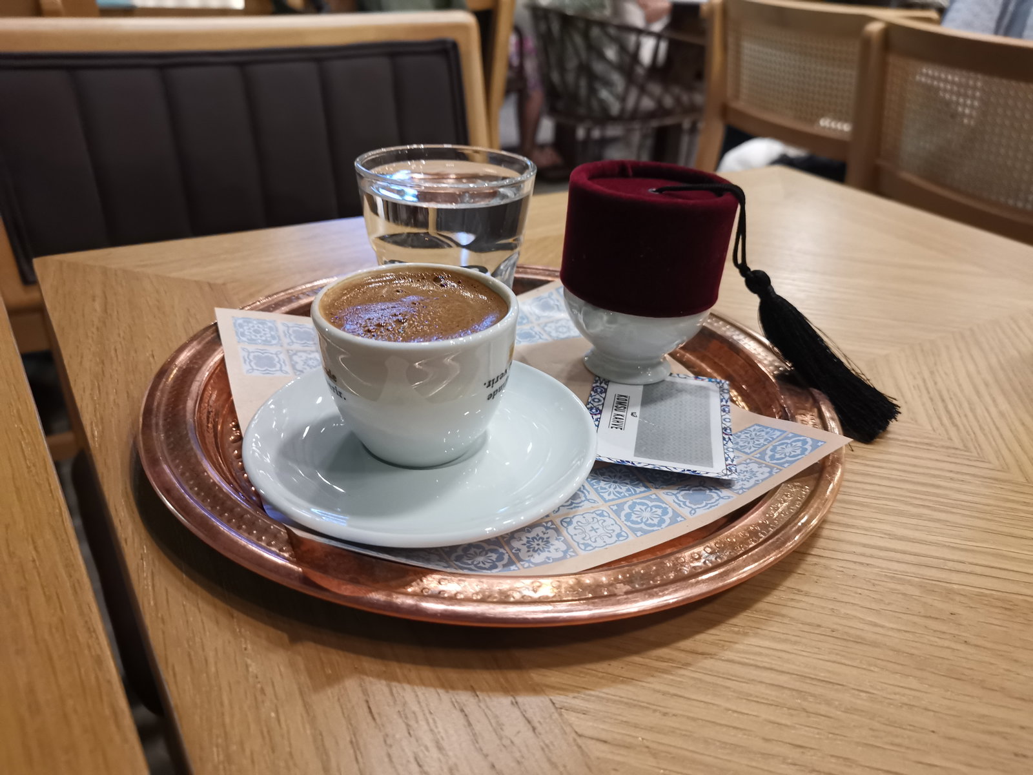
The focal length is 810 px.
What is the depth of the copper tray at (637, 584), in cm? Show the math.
Endpoints: (146, 478), (842, 465)
Physical size: about 29.2 cm
Size in pixels = sqrt((842 - 146)^2 + (478 - 465)^2) = 696 px
Depth = focal length * physical size / size in pixels = 810 * 29.2 / 696 = 34.0 cm
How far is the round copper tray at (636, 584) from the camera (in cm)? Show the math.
Endpoints: (142, 474), (842, 469)
Physical size: about 29.3 cm
Size in pixels = sqrt((842 - 142)^2 + (474 - 469)^2) = 700 px
Depth = focal length * physical size / size in pixels = 810 * 29.3 / 700 = 33.9 cm
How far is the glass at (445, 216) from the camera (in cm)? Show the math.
Endpoints: (357, 180), (535, 180)
Physical size: about 8.2 cm
Size in pixels = 535 - 357 = 178 px
Depth = focal length * physical size / size in pixels = 810 * 8.2 / 178 = 37.3 cm
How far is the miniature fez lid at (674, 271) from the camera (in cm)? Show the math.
Endpoints: (563, 241), (899, 413)
Physical size: about 16.1 cm
Size in pixels = sqrt((899 - 563)^2 + (413 - 241)^2) = 377 px
Depth = focal length * physical size / size in pixels = 810 * 16.1 / 377 = 34.6 cm
